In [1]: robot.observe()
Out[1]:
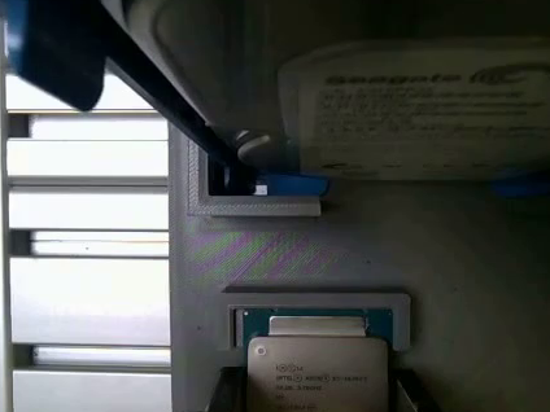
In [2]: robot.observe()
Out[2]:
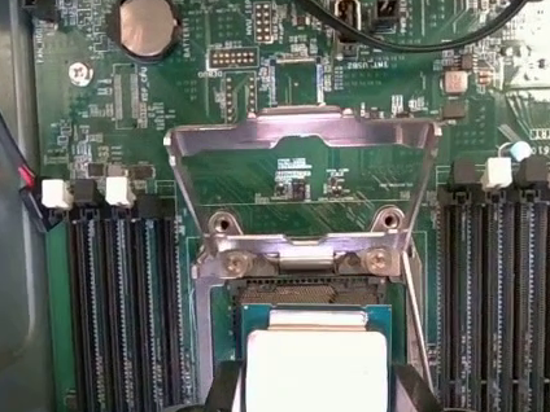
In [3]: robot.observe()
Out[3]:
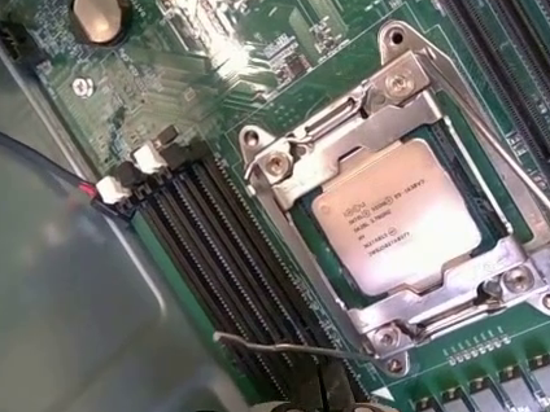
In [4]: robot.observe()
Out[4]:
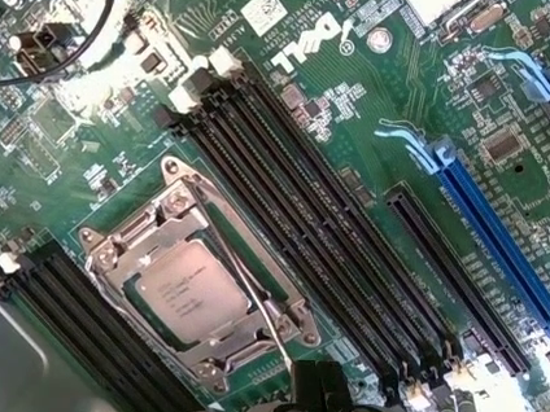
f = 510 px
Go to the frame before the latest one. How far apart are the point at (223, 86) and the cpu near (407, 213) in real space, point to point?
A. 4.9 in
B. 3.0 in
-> B
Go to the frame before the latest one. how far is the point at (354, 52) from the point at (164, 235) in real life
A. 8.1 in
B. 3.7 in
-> B
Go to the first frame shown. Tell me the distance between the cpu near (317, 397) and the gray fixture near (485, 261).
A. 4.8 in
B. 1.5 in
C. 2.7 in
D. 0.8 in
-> C
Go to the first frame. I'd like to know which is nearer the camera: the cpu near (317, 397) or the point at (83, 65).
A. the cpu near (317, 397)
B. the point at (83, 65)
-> B
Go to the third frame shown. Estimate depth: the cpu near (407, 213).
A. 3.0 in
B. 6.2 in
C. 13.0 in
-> B
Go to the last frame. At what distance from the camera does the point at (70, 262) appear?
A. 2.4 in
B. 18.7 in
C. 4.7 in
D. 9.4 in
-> D
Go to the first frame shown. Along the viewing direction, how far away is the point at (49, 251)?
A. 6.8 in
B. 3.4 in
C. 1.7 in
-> A
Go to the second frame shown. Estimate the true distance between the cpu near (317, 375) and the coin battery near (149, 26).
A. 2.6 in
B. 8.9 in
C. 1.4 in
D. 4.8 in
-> D
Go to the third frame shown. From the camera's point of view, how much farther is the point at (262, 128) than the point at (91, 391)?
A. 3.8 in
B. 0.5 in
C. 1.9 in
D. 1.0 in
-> D
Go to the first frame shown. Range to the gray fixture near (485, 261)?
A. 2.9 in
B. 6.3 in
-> B
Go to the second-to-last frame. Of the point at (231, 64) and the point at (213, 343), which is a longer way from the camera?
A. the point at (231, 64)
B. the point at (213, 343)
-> B
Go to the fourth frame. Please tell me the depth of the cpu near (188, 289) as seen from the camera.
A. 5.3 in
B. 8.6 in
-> B
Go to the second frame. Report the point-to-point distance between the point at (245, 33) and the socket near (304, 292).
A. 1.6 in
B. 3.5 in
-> B
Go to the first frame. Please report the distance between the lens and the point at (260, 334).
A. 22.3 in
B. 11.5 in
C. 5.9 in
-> C
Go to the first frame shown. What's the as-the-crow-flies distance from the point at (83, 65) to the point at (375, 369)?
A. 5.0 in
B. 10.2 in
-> A
